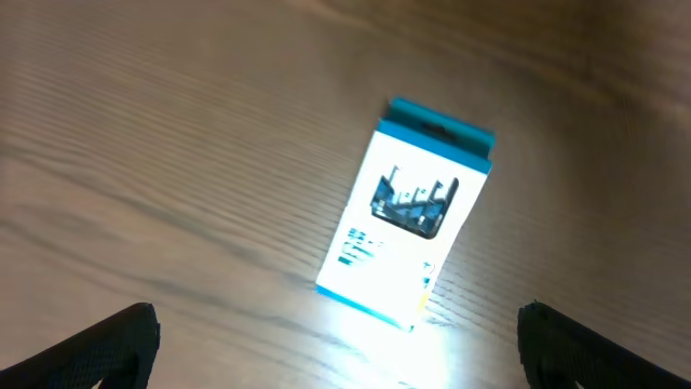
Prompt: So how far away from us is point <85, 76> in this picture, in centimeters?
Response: Roughly 28.8 cm from the viewpoint.

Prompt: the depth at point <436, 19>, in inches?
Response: Somewhere near 9.3 in.

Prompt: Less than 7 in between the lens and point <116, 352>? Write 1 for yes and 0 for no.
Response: 1

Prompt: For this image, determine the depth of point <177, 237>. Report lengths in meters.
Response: That's 0.295 m.

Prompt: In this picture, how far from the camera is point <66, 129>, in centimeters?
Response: About 29.8 cm from the camera.

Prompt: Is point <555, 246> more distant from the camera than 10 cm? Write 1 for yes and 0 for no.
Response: 1

